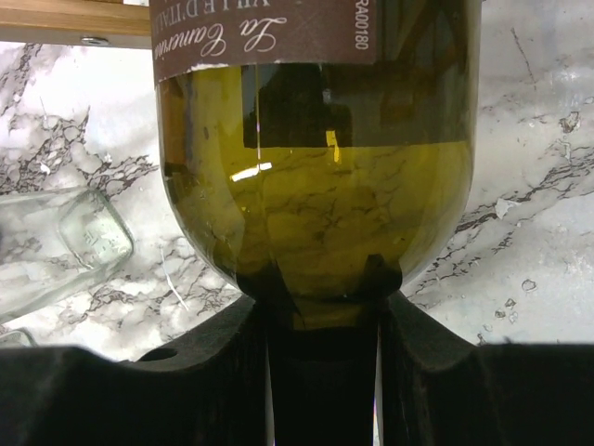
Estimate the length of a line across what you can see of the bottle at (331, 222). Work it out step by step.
Actual size ≈ 6.3 cm
Edge pixels: (179, 222), (457, 222)
Size in the image = 457 − 179 = 278 px
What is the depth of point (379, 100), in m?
0.071
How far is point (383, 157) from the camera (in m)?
0.075
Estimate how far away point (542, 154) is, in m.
0.169
